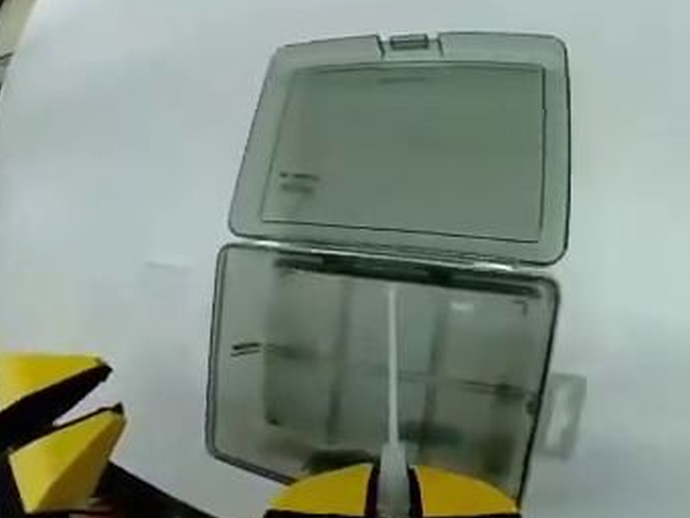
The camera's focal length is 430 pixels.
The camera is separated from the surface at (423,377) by 8 in.
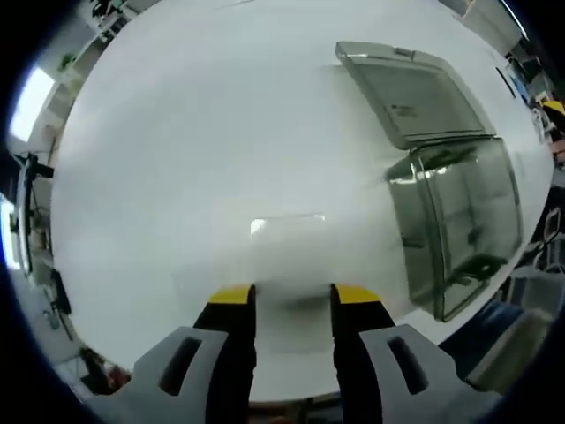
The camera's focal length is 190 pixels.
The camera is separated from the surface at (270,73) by 6 in.
